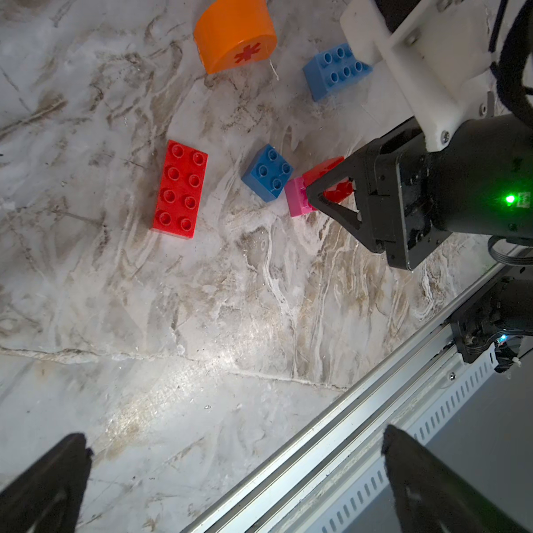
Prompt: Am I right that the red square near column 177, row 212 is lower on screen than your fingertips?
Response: No

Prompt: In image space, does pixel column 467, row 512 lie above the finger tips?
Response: No

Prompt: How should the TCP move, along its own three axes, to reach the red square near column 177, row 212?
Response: Left 4.5 cm, then up 2.6 cm, then forward 16.1 cm

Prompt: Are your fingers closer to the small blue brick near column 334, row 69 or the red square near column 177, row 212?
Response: The red square

